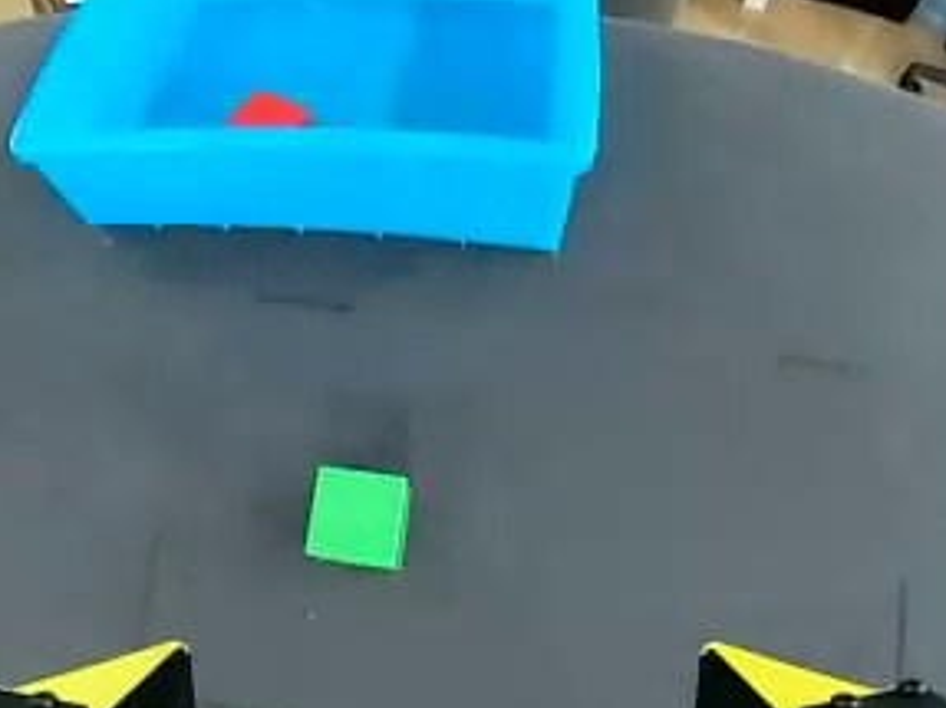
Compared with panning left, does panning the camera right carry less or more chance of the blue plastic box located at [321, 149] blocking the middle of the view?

Less.

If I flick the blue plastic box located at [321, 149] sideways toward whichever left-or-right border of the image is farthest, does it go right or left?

Right.

